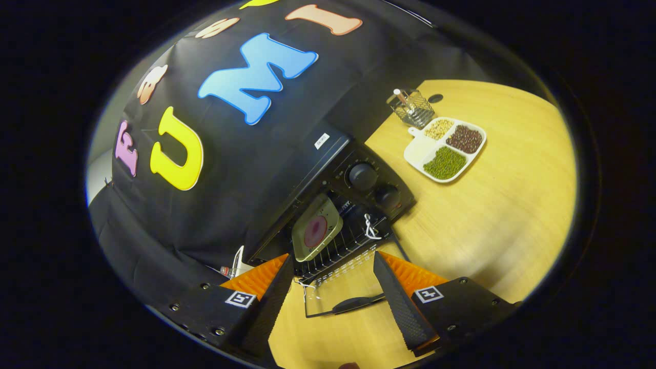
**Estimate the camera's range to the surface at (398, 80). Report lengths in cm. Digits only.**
44.4

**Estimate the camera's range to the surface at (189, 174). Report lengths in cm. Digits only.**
41.1

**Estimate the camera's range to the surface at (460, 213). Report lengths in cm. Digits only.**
19.5

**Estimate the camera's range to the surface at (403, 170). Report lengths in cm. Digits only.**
35.2

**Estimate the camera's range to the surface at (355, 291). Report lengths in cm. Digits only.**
23.9

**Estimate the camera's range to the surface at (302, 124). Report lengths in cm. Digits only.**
46.5

